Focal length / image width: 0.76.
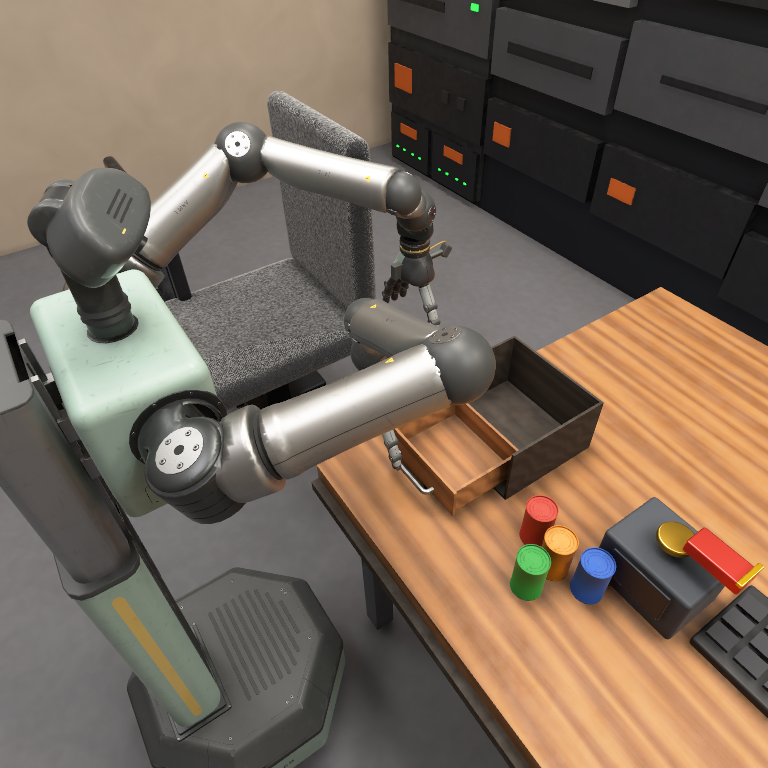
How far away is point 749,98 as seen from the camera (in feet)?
7.04

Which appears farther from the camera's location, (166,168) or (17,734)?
(166,168)

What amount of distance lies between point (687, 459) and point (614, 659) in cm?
52.6

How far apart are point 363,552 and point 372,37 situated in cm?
385.3

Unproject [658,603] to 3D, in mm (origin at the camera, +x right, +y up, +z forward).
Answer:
(472, -378, 1012)

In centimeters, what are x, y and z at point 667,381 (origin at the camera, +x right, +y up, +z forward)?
(73.5, 0.6, 152.5)

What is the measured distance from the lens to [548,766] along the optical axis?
0.92 metres

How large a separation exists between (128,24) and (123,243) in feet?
10.72

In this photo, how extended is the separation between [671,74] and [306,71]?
2396 mm

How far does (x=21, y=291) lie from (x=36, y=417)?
9.744 feet

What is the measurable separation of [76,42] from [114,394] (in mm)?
3250

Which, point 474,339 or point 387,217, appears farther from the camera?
point 387,217

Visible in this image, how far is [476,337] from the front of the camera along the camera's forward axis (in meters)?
0.72

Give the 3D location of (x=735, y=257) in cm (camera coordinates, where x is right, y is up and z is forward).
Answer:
(145.1, 52.2, 242.8)

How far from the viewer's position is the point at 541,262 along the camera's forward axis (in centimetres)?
328.4

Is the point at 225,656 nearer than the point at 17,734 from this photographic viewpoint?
Yes

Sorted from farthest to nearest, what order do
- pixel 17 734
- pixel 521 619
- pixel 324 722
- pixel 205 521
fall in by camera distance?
pixel 17 734, pixel 324 722, pixel 521 619, pixel 205 521

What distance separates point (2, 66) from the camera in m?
2.99

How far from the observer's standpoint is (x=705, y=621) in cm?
107.4

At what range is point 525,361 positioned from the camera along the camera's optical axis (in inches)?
56.55

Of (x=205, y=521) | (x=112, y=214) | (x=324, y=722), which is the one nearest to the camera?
(x=112, y=214)

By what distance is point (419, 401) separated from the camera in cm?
70.7

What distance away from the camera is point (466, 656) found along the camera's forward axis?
1.04m
